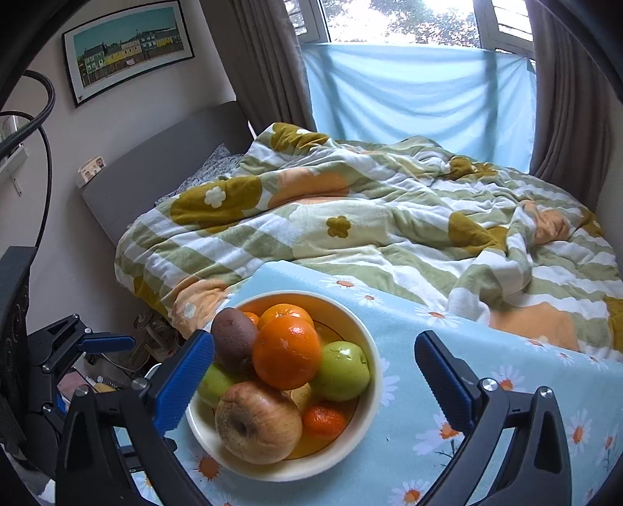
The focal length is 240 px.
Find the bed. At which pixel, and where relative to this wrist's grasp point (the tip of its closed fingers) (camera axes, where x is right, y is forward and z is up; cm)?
(351,218), offset (10.2, 49.5, 16.2)

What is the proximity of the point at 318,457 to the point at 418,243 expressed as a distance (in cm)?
54.9

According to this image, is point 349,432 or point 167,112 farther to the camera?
point 167,112

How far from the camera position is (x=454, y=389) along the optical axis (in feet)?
0.229

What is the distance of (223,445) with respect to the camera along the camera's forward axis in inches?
6.49

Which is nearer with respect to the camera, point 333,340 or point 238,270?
point 333,340

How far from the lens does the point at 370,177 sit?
739mm

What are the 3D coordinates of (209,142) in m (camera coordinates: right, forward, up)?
(-0.571, 1.109, 0.684)

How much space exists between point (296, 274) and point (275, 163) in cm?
68.8

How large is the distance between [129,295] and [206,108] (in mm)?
1122

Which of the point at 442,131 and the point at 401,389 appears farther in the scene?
the point at 442,131

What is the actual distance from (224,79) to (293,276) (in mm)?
1552

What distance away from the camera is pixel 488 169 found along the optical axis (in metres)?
0.730

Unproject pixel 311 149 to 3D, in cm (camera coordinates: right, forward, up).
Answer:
(-0.4, 80.3, 42.4)

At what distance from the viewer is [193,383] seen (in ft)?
0.278

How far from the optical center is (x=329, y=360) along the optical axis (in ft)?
0.588

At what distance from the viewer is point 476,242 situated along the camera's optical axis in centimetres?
49.4

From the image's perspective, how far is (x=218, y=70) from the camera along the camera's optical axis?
105.7cm
